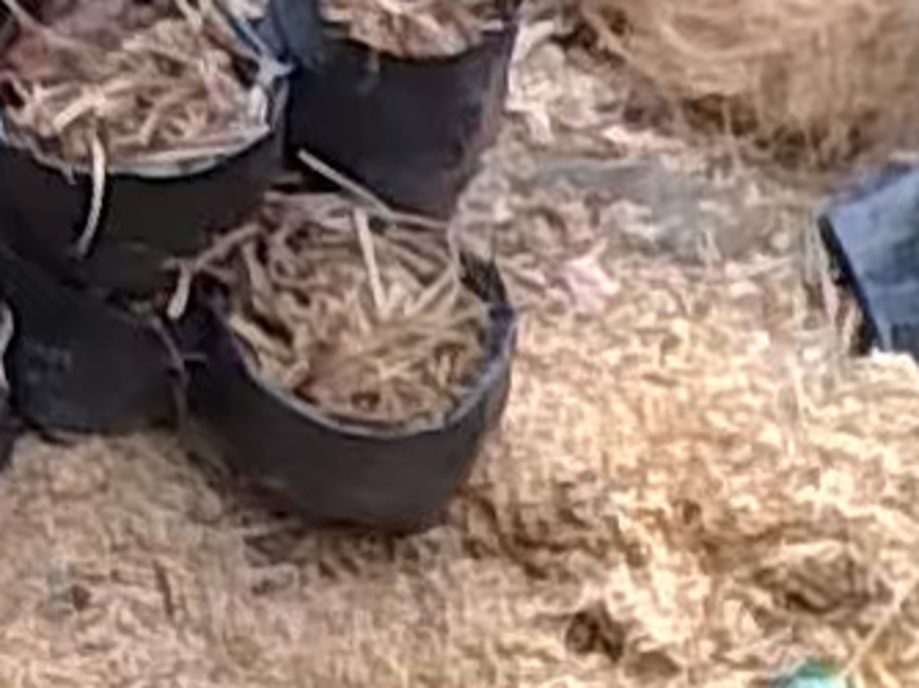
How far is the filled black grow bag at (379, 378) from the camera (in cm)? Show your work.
Edges: (341, 192), (341, 528)
True span ≈ 14.1 cm
Span in the image = 528 - 192 = 336 px
Focal length ≈ 1940 px
Depth = focal length * true span / span in the image = 1940 * 14.1 / 336 = 81.4 cm
